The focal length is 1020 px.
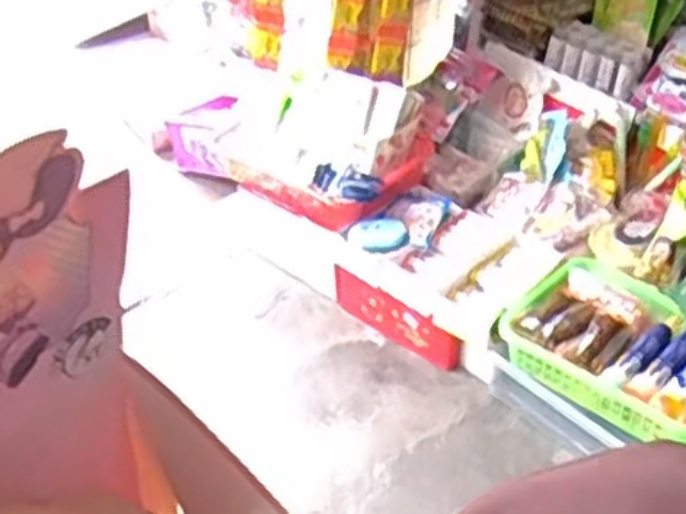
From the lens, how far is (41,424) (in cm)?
37.8

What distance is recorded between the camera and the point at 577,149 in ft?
4.621

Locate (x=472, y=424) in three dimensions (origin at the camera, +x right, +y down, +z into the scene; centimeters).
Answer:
(15.7, 20.3, 121.6)

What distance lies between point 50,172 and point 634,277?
1.028 metres

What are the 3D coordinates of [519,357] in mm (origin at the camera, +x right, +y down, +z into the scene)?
(206, 117, 1169)

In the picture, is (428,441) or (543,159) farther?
(543,159)

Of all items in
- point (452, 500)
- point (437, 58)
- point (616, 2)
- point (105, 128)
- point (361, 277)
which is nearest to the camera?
point (452, 500)

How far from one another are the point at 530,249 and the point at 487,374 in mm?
174

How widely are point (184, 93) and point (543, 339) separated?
0.954 m

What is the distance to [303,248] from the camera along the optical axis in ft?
4.502

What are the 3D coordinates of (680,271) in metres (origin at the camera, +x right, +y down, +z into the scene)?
(0.405, 0.017, 1.187)

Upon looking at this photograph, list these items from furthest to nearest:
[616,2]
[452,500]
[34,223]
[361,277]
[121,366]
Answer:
[616,2] > [361,277] > [452,500] > [121,366] > [34,223]

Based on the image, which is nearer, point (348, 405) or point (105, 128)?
point (348, 405)

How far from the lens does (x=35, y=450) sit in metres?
0.380

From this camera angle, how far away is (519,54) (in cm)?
149.2

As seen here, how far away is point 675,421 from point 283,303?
1.825 ft

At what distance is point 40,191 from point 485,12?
126.2cm

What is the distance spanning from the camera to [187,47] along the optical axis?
198.3cm

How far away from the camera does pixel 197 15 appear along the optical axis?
6.796ft

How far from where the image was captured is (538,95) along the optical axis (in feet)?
4.898

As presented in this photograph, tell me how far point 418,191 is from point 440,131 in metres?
0.177

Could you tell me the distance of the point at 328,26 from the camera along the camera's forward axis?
54.31 inches

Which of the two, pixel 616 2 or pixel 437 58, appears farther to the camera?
pixel 437 58
